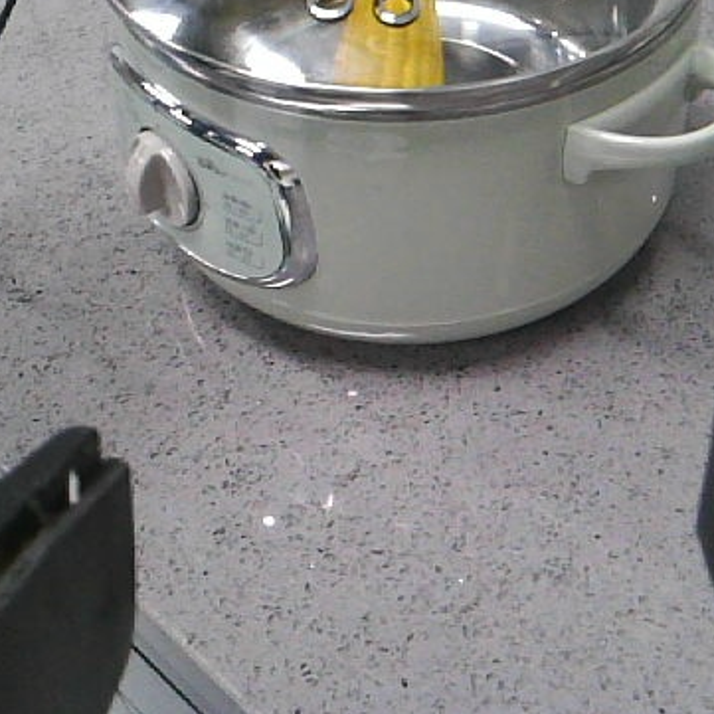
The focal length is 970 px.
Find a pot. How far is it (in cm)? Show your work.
Location: (451, 208)
Edge pixels: (119, 108), (712, 48)
Size in pixels = sqrt((712 - 119)**2 + (108 - 48)**2) = 596 px
Real size ~ 22.5 cm
Distance from the camera = focal length * real size / size in pixels = 970 * 22.5 / 596 = 36.6 cm
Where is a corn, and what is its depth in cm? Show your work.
Location: (382, 54)
Edge pixels: (345, 21), (438, 21)
Size in pixels = 438 - 345 = 93 px
Real size ~ 3.8 cm
Distance from the camera = focal length * real size / size in pixels = 970 * 3.8 / 93 = 39.6 cm
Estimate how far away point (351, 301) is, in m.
0.370
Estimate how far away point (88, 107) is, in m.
0.549
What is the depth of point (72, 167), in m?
0.512
